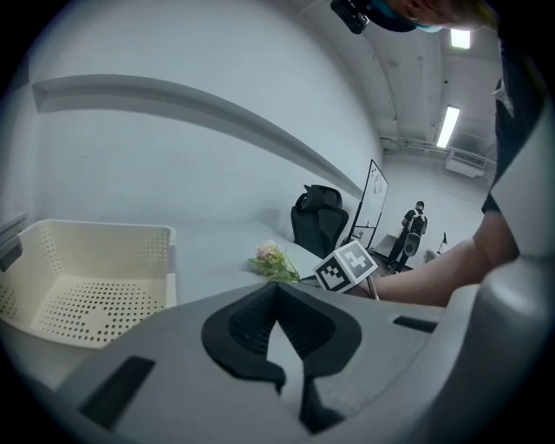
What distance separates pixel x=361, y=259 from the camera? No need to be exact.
0.19 meters
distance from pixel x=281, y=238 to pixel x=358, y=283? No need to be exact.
0.61 meters
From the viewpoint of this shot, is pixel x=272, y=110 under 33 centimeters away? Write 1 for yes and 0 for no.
0
